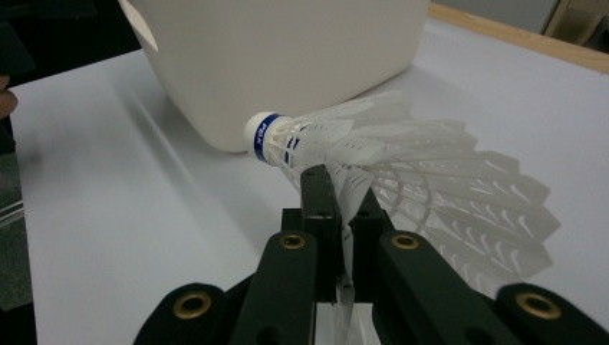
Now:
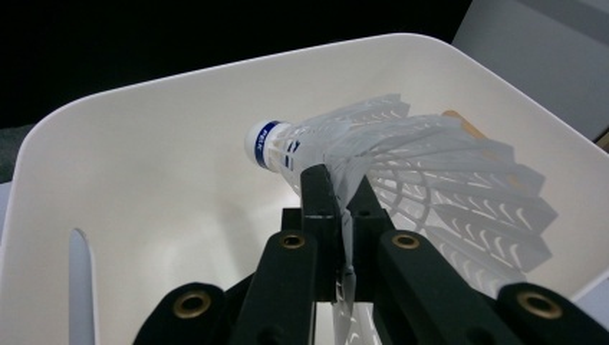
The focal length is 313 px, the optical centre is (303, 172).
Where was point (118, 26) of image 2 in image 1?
[91, 28]
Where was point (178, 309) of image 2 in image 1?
on the gripper
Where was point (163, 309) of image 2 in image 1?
on the gripper
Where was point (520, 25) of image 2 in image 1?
out of view
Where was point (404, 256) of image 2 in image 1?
on the gripper
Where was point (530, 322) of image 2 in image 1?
on the gripper
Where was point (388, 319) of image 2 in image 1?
on the gripper
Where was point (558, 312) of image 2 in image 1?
on the gripper
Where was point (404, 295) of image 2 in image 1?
on the gripper
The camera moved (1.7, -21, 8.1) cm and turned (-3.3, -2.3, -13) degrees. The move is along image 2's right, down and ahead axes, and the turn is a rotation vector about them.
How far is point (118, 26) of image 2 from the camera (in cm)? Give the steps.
Match in image 1: (91, 28)
Lens distortion: small
Without the rotation = (91, 28) rotated by (3.3, 2.3, 13) degrees = (142, -34)
Parallax in y = -34 − 26 = -60 px
Pixels from centre = -34 − 172 = -206 px
Depth = (focal length × move down − pixels from centre × move ahead) / parallax = (313 × (-21) − (-206) × 8.1) / (-60) = (-6573 − (-1668.6)) / (-60) = -4904.4 / (-60) = 81.7 cm
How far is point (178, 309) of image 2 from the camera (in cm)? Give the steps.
Match in image 1: it moves with the camera, so can't triangulate
Depth by eye ≈ 5.4 cm
